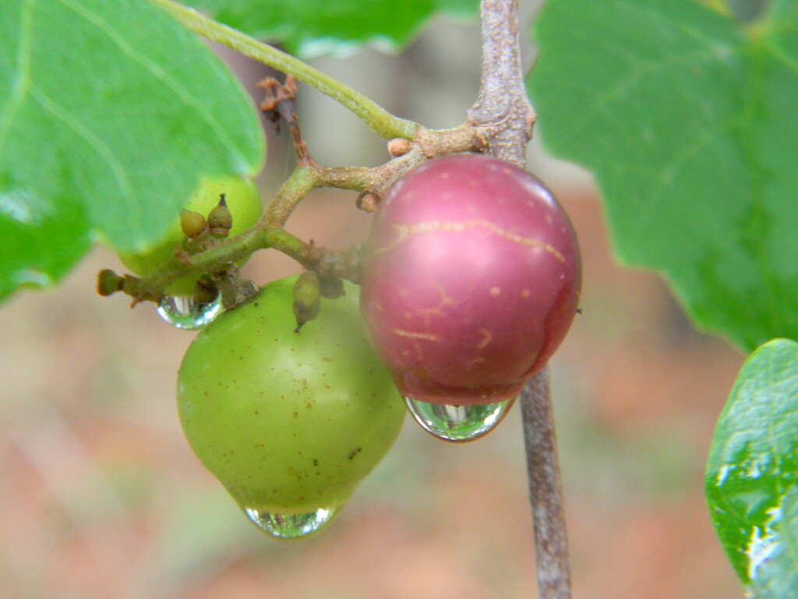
range to the raindrop near 458,419	0.077 m
the green grape near 287,405 grip opening	0.014 m
real distance the small grape bud near 306,298 to the green grape near 287,405	0.008 m
